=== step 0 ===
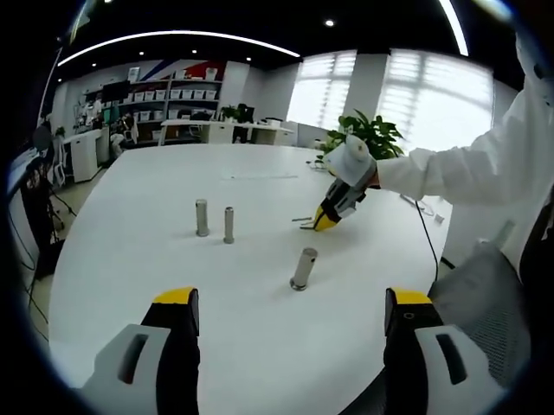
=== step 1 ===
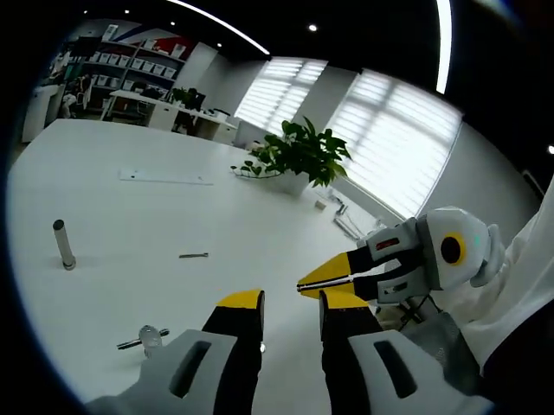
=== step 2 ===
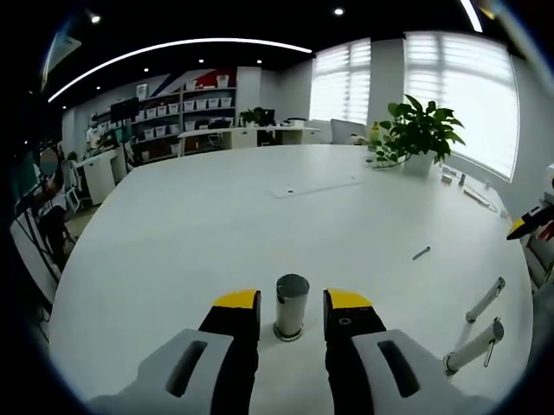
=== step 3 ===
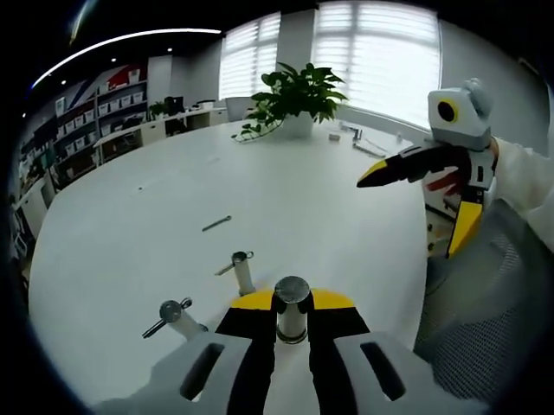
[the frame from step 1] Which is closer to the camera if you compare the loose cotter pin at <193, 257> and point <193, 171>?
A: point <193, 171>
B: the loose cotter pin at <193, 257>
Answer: B: the loose cotter pin at <193, 257>
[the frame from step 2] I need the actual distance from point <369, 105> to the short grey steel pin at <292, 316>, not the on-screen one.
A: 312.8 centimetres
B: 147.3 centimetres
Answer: A: 312.8 centimetres
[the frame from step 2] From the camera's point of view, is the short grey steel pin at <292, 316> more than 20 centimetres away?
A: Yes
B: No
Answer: B: No
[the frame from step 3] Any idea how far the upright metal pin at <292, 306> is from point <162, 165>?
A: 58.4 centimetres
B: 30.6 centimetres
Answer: A: 58.4 centimetres
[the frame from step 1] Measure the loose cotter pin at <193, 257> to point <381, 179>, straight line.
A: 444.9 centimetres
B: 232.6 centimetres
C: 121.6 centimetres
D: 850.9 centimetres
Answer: B: 232.6 centimetres
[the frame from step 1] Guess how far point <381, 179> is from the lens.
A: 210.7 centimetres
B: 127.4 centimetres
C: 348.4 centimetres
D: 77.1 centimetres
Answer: A: 210.7 centimetres
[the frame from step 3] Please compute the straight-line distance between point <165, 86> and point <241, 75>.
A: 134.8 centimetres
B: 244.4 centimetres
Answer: B: 244.4 centimetres
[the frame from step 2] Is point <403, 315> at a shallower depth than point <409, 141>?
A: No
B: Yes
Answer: B: Yes
